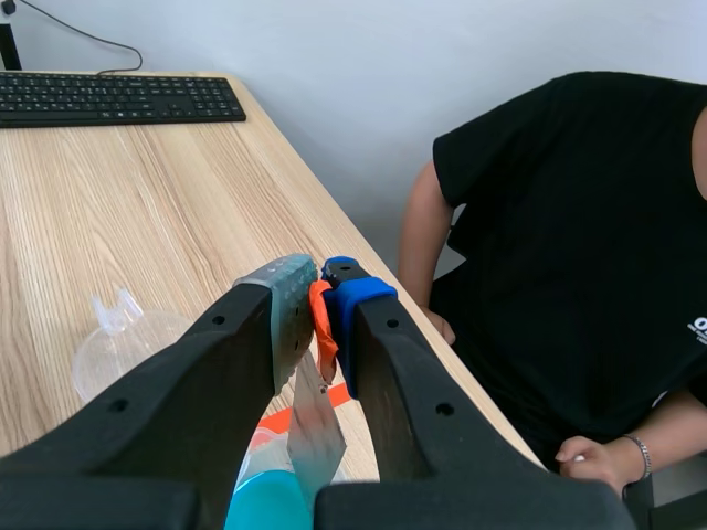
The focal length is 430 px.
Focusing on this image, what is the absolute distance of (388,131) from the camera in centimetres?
86.0

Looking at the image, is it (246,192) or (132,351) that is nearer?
(132,351)

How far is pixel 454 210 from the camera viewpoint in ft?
2.562

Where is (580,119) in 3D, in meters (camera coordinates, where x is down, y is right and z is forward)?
(-0.192, 0.296, 0.576)

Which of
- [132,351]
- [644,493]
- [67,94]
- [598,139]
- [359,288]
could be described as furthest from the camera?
[644,493]

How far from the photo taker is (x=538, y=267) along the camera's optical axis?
0.618m

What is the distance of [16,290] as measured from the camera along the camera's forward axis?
16.49 inches

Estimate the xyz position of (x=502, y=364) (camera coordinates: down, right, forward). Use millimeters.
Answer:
(159, 220, 667)

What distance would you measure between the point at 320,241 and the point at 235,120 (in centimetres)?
29.1

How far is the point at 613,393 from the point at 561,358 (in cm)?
8.6

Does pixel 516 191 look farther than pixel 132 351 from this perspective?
Yes

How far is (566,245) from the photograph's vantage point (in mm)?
590

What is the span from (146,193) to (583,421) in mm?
691

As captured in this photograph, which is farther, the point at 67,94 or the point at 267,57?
the point at 267,57

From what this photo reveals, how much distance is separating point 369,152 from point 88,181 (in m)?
0.524

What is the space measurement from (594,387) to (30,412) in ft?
2.194

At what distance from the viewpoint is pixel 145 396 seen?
0.064 meters

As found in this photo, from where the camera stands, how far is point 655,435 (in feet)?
2.085

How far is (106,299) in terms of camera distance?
442 millimetres

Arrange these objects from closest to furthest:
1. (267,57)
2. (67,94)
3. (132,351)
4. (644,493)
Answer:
(132,351), (67,94), (267,57), (644,493)

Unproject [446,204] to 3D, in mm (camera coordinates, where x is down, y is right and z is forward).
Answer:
(-99, 148, 742)

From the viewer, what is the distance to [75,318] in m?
0.418

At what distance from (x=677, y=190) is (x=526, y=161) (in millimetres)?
190
